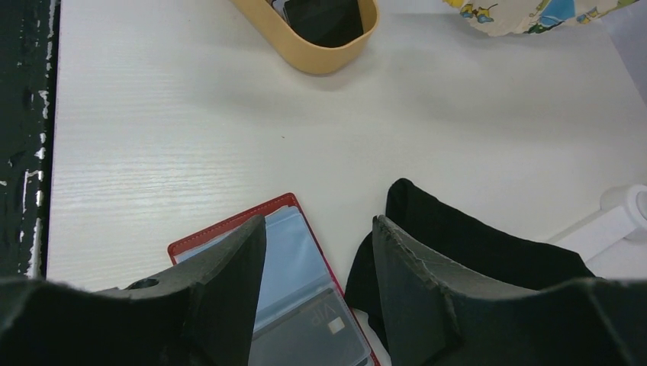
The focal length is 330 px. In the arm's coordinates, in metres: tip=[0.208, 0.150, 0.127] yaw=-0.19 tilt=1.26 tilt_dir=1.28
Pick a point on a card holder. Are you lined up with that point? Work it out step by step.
Card holder: pixel (300, 285)
Spot straight below the gripper: (277, 254)
Gap right in the picture ≈ 0.017 m
Gap up in the picture ≈ -0.022 m
Picture right, in the arm's axes = (cos(yaw), sin(yaw)) = (cos(-0.19), sin(-0.19)) = (0.982, -0.189)
Picture up, in the arm's axes = (-sin(yaw), cos(yaw)) = (0.189, 0.982)
Move = gap right * picture right + gap up * picture up = 0.017 * (0.982, -0.189) + (-0.022) * (0.189, 0.982) = (0.013, -0.025) m
Goal = tip + move = (0.208, 0.150) + (0.013, -0.025) = (0.221, 0.125) m
Length of the move = sqrt(0.013^2 + (-0.025)^2) = 0.028 m
Lined up (within 0.02 m)? 0.028 >= 0.02, so no
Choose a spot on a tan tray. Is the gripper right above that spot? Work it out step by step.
Tan tray: pixel (317, 60)
Spot straight below the gripper: (277, 254)
Gap right in the picture ≈ 0.025 m
Gap up in the picture ≈ 0.171 m
Picture right, in the arm's axes = (cos(yaw), sin(yaw)) = (cos(-0.19), sin(-0.19)) = (0.982, -0.189)
Picture up, in the arm's axes = (-sin(yaw), cos(yaw)) = (0.189, 0.982)
Move = gap right * picture right + gap up * picture up = 0.025 * (0.982, -0.189) + 0.171 * (0.189, 0.982) = (0.057, 0.163) m
Goal = tip + move = (0.208, 0.150) + (0.057, 0.163) = (0.265, 0.313) m
Length of the move = sqrt(0.057^2 + 0.163^2) = 0.173 m
Lined up (within 0.02 m)? 0.173 >= 0.02, so no
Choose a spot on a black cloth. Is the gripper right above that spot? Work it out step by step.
Black cloth: pixel (526, 263)
Spot straight below the gripper: (277, 254)
Gap right in the picture ≈ 0.210 m
Gap up in the picture ≈ -0.003 m
Picture right, in the arm's axes = (cos(yaw), sin(yaw)) = (cos(-0.19), sin(-0.19)) = (0.982, -0.189)
Picture up, in the arm's axes = (-sin(yaw), cos(yaw)) = (0.189, 0.982)
Move = gap right * picture right + gap up * picture up = 0.210 * (0.982, -0.189) + (-0.003) * (0.189, 0.982) = (0.206, -0.043) m
Goal = tip + move = (0.208, 0.150) + (0.206, -0.043) = (0.414, 0.107) m
Length of the move = sqrt(0.206^2 + (-0.043)^2) = 0.210 m
Lined up (within 0.02 m)? 0.210 >= 0.02, so no
